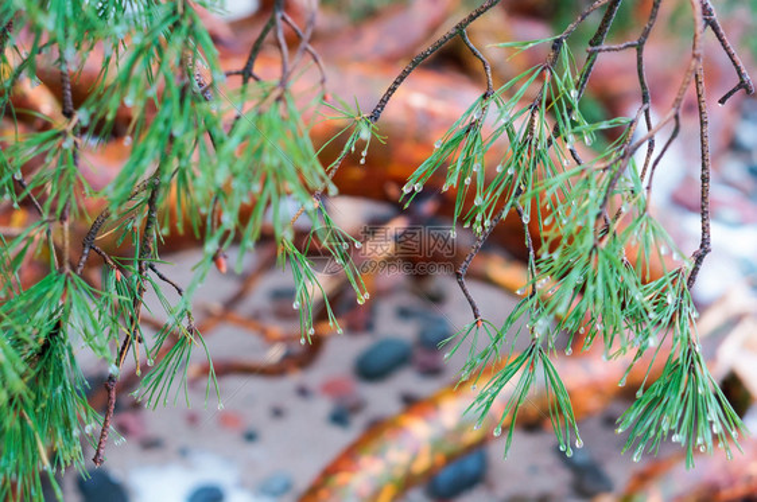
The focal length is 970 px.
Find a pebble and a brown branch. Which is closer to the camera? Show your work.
Pebble: at (458, 475), depth ≈ 86.8 cm
Brown branch: at (705, 176), depth ≈ 48.1 cm
Compare the depths: 48.1 < 86.8
Answer: brown branch
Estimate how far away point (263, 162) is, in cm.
44.3
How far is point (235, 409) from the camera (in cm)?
91.6
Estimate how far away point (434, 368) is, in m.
0.987
